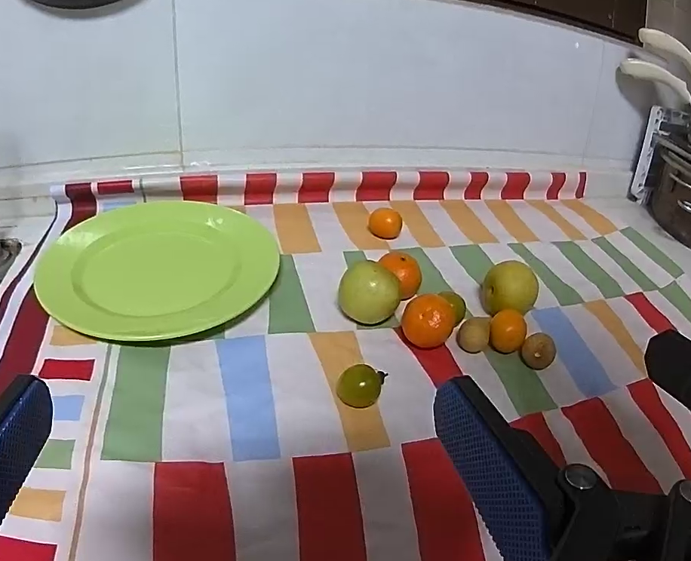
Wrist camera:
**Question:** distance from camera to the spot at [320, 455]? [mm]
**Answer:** 265mm

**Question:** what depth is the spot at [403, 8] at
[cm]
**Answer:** 45.9cm

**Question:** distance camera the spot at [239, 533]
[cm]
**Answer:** 21.5cm

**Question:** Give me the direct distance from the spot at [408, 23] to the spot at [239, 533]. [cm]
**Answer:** 51.2cm

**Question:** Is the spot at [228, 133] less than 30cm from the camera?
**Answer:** no

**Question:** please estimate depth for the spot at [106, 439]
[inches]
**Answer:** 9.6in

